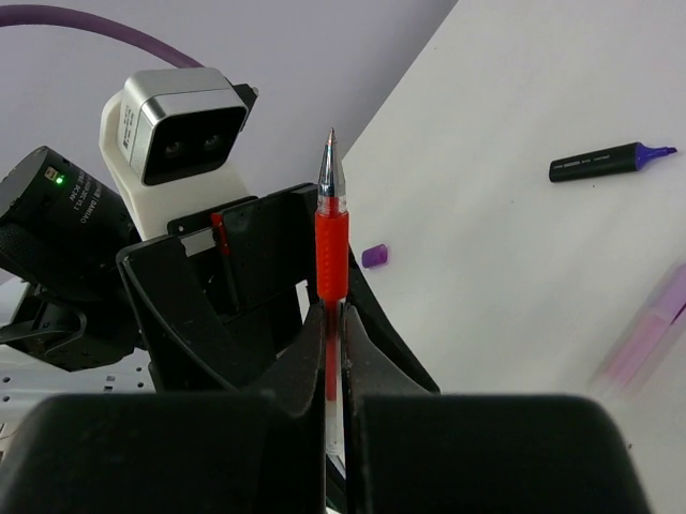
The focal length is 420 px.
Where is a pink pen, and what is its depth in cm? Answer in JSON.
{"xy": [643, 343], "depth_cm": 30.5}
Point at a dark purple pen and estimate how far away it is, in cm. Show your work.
Location: (606, 162)
Endpoints: (610, 148), (615, 173)
Span in pixels = √((615 − 610)² + (173 − 148)²) = 25 px
Actual span ≈ 2.3 cm
Depth = focal length × actual span / span in pixels = 420 × 2.3 / 25 = 38.6 cm
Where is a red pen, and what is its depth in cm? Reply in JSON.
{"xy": [331, 241], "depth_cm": 12.8}
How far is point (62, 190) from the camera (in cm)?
20.1
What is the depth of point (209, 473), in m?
0.03
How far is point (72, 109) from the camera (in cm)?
55.2
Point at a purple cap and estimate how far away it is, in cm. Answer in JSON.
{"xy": [374, 255], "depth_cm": 52.7}
